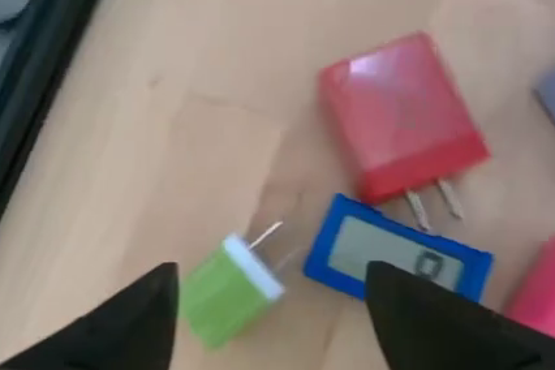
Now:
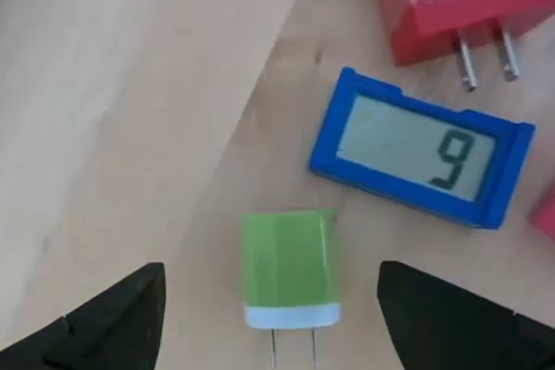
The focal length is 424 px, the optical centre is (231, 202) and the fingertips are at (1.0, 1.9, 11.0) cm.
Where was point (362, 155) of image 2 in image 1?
[350, 268]
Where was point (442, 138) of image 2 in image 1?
[417, 257]
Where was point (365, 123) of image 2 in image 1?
[353, 240]
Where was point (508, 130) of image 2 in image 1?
[471, 256]
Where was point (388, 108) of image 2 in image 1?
[372, 228]
